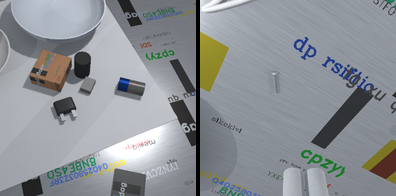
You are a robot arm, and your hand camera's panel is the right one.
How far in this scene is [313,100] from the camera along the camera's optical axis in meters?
0.197

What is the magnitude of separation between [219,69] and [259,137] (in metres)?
0.089

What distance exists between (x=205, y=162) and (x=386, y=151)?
0.739 feet

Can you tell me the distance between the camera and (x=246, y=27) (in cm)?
16.1

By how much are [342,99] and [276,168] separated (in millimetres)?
123

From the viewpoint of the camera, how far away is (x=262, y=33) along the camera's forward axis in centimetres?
16.4

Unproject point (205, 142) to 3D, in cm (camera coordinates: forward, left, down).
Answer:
(21.9, 11.2, 5.5)

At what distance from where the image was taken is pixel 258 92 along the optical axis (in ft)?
0.625

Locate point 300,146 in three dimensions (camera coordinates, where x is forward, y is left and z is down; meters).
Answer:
(0.225, -0.003, 0.058)

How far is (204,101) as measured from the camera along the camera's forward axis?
7.61 inches

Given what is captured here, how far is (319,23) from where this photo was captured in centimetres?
16.2

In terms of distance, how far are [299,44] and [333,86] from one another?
0.054m

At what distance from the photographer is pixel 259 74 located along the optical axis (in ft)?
0.594

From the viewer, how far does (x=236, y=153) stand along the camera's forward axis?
0.228m

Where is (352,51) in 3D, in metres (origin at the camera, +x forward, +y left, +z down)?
(0.174, -0.049, -0.043)

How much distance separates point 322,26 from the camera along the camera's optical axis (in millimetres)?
163

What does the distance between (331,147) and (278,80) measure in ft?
0.349
